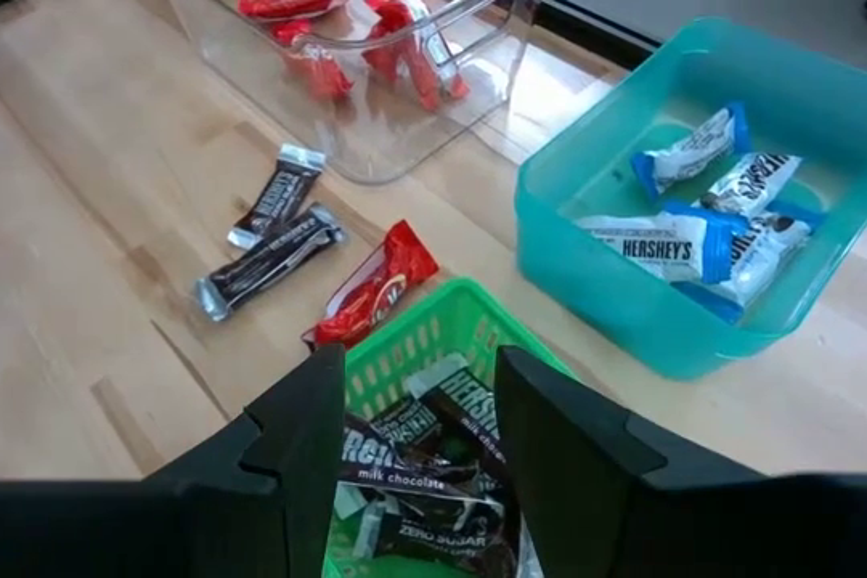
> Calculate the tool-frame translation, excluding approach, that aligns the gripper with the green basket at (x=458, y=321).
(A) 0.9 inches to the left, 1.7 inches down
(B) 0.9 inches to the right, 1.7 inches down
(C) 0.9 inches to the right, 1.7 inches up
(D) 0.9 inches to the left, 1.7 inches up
(B)
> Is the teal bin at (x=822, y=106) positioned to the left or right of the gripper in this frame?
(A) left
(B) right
(B)
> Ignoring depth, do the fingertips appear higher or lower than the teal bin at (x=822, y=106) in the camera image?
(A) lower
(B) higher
(A)
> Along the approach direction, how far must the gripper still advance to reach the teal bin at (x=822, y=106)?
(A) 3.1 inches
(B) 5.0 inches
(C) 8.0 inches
(C)
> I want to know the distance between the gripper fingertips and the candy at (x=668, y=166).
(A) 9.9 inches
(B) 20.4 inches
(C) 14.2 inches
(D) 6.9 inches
(A)
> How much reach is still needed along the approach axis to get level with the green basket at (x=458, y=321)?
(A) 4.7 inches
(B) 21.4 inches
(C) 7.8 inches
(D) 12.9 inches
(A)
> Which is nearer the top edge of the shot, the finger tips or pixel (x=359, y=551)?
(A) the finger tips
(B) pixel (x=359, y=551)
(A)
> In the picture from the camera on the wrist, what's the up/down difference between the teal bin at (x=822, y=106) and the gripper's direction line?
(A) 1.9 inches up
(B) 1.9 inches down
(A)
